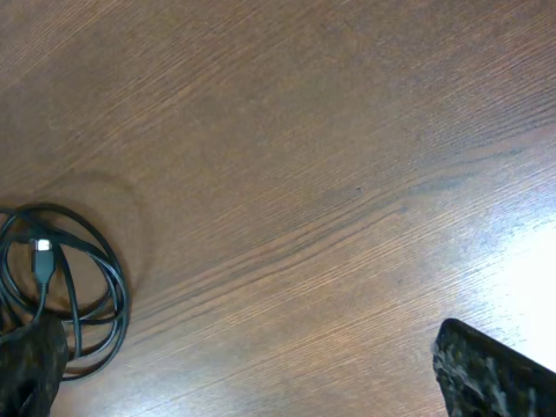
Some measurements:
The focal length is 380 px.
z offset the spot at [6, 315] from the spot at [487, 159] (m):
0.060
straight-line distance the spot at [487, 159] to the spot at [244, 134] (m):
0.198
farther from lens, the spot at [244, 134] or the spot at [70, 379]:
spot at [70, 379]
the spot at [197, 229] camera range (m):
0.343
